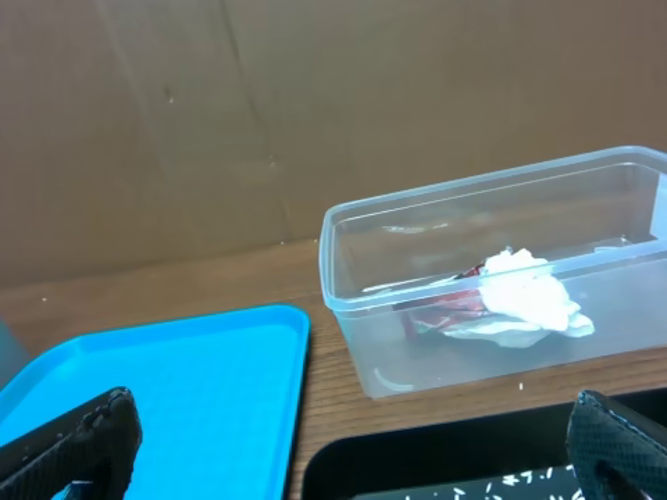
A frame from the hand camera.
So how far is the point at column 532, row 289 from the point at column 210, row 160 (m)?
0.456
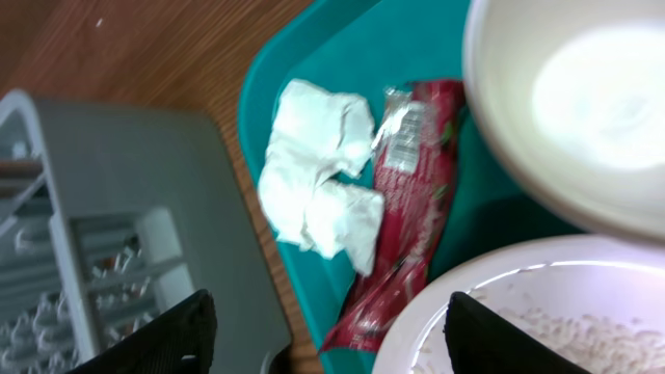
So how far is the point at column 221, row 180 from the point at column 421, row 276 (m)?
0.135
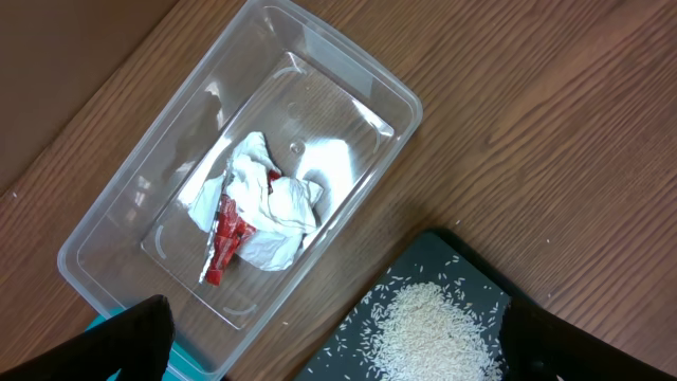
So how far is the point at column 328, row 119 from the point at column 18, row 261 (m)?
0.417
